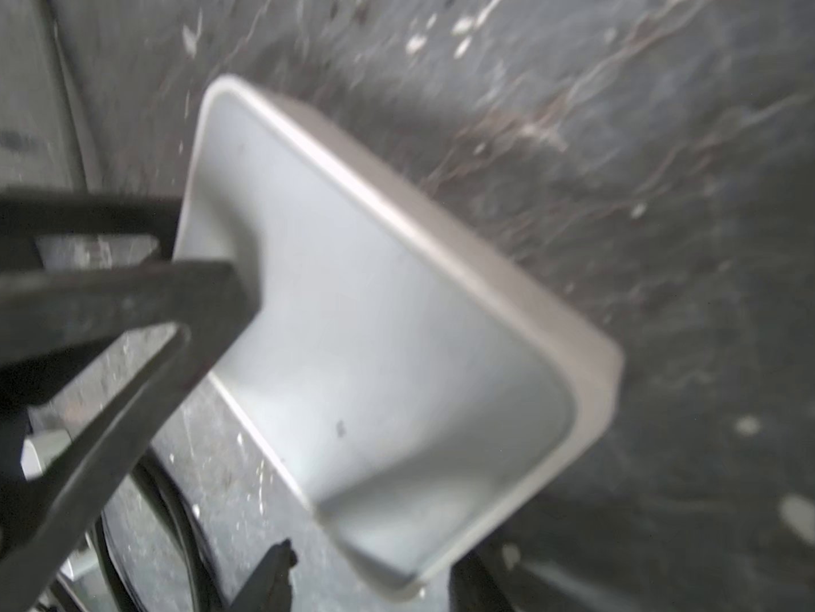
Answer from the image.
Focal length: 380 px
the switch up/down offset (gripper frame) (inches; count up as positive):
2.3
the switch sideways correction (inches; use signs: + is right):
0.3
